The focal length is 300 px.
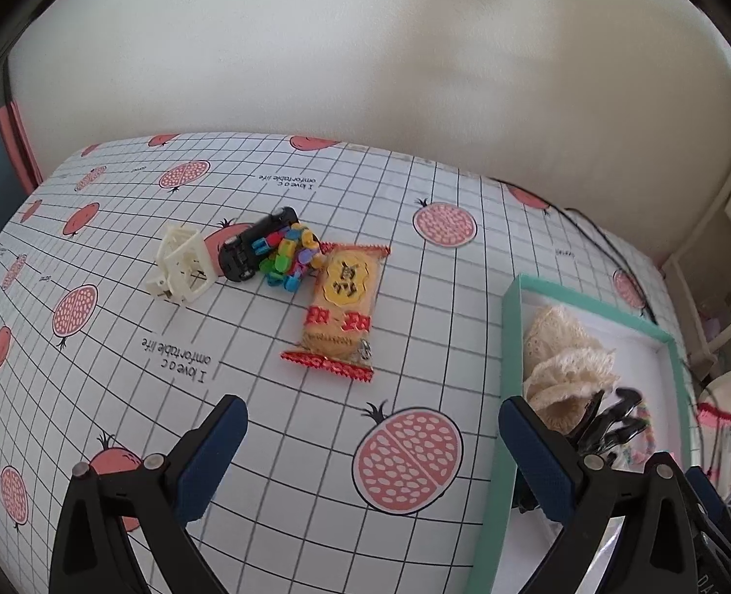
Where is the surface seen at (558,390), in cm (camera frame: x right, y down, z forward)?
(11.0, 5.2, 14.0)

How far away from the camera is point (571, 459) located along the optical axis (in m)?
0.06

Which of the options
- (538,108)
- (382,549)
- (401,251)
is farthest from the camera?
(538,108)

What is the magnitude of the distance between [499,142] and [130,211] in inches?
19.60

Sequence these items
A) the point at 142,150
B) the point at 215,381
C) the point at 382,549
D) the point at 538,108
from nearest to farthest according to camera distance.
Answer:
1. the point at 382,549
2. the point at 215,381
3. the point at 538,108
4. the point at 142,150

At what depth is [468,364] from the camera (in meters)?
0.20

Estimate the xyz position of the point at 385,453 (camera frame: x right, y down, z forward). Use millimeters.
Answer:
(12, 92, 159)

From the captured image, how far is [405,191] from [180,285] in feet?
0.78

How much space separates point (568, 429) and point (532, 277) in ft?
0.39

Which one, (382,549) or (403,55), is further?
(403,55)

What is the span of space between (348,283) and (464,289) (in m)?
0.10

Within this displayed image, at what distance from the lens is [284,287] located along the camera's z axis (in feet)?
0.67

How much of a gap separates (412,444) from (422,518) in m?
0.05

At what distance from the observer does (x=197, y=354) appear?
184 mm

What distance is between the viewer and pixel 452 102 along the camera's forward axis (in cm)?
34.0

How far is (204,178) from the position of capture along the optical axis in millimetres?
304

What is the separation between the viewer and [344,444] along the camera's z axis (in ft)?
0.53

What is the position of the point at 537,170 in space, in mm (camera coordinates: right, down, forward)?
(258, -195, 371)

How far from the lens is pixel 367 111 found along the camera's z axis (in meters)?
0.38

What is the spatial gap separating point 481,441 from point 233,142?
0.45m

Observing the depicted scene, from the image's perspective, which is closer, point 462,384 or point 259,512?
point 259,512

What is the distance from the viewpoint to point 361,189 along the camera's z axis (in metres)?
0.30

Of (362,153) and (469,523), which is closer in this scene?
(469,523)
